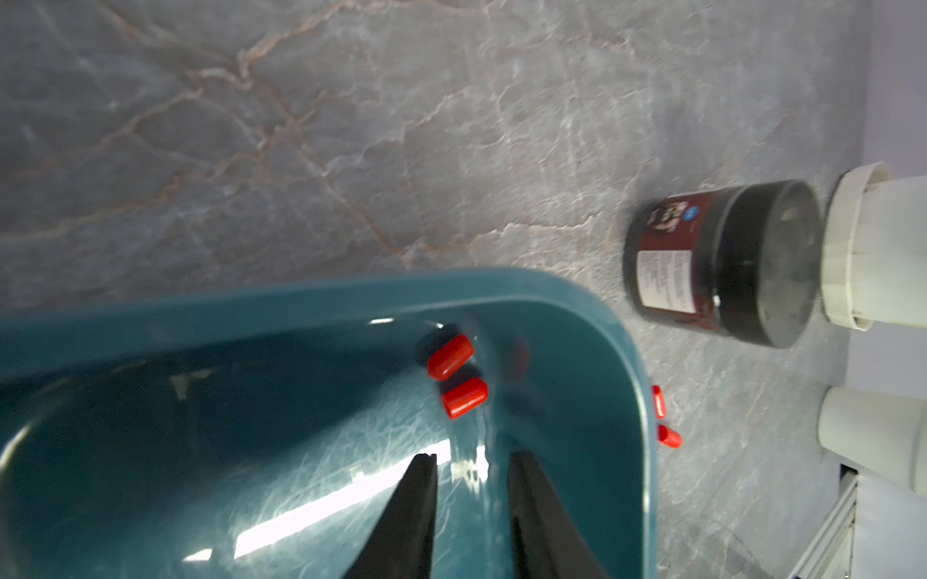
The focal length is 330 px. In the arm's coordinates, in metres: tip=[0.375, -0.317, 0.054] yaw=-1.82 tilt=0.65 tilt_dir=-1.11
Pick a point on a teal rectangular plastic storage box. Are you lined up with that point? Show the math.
Teal rectangular plastic storage box: pixel (214, 427)
Spot straight below the gripper: (423, 421)
Error right in the picture: about -0.064 m
Error up in the picture: about 0.013 m
Picture right, in the arm's axes = (cos(yaw), sin(yaw)) = (cos(-1.82), sin(-1.82)) = (-0.247, -0.969)
Picture up, in the arm's axes = (-sin(yaw), cos(yaw)) = (0.969, -0.247)
Move = error right * picture right + error up * picture up = -0.064 * (-0.247, -0.969) + 0.013 * (0.969, -0.247) = (0.028, 0.059) m
Target = tip + move = (0.375, -0.317) + (0.028, 0.059) = (0.403, -0.258) m
Length of the move = sqrt(0.028^2 + 0.059^2) = 0.065 m
Lined up (within 0.02 m)? 0.065 >= 0.02, so no
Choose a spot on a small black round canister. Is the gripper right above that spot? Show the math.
Small black round canister: pixel (722, 250)
Spot straight below the gripper: (423, 421)
Error right in the picture: about 0.114 m
Error up in the picture: about 0.061 m
Picture right, in the arm's axes = (cos(yaw), sin(yaw)) = (cos(-1.82), sin(-1.82)) = (-0.247, -0.969)
Picture up, in the arm's axes = (-sin(yaw), cos(yaw)) = (0.969, -0.247)
Move = error right * picture right + error up * picture up = 0.114 * (-0.247, -0.969) + 0.061 * (0.969, -0.247) = (0.031, -0.126) m
Target = tip + move = (0.375, -0.317) + (0.031, -0.126) = (0.406, -0.443) m
Length of the move = sqrt(0.031^2 + (-0.126)^2) = 0.130 m
Lined up (within 0.02 m)? 0.130 >= 0.02, so no
